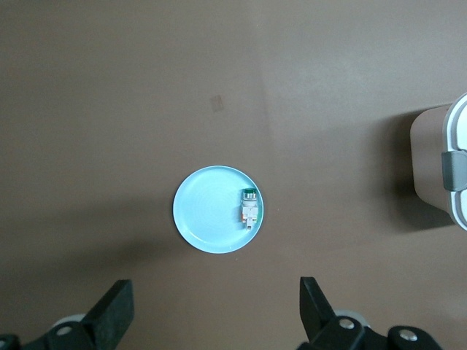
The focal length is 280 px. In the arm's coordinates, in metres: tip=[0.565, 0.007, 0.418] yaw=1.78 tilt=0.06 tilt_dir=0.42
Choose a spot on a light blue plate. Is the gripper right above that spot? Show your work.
Light blue plate: pixel (208, 216)
Going straight down, the gripper lands at: (228, 177)
Offset right in the picture: about -0.044 m
Offset up in the picture: about -0.080 m
Picture right, in the arm's axes = (cos(yaw), sin(yaw)) = (cos(1.78), sin(1.78)) = (-0.208, 0.978)
Picture up, in the arm's axes = (-sin(yaw), cos(yaw)) = (-0.978, -0.208)
Move = offset right * picture right + offset up * picture up = -0.044 * (-0.208, 0.978) + (-0.080) * (-0.978, -0.208) = (0.087, -0.026) m
New position = tip + move = (0.565, 0.007) + (0.087, -0.026) = (0.652, -0.019) m
Distance to move = sqrt(0.087^2 + (-0.026)^2) = 0.091 m
Lined up (within 0.02 m)? 0.091 >= 0.02, so no
